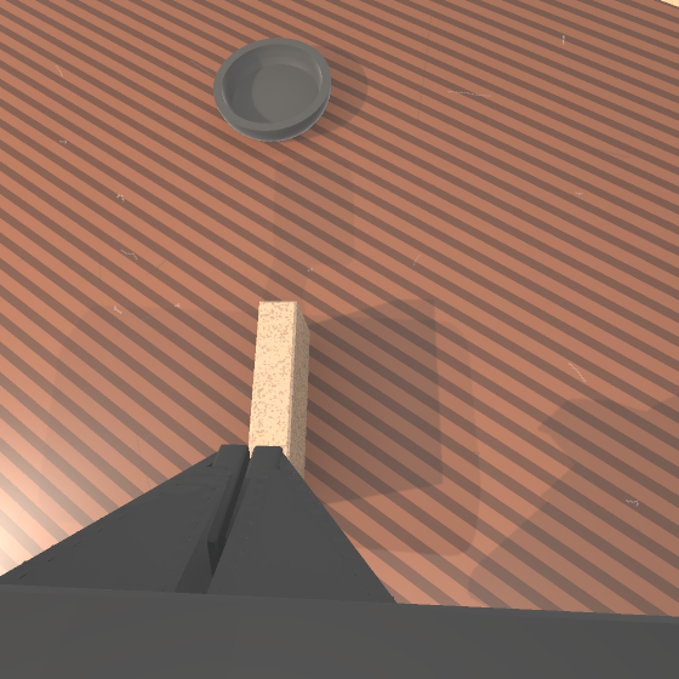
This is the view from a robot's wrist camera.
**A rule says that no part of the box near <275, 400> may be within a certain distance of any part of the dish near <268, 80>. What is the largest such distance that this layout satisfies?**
0.088 m

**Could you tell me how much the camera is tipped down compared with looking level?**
72°

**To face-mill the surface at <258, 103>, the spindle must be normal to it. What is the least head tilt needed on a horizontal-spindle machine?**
90°

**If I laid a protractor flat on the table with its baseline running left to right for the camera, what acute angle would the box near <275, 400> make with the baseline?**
89°

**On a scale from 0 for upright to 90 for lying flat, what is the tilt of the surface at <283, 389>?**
89°

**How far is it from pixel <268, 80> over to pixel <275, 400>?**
0.161 m

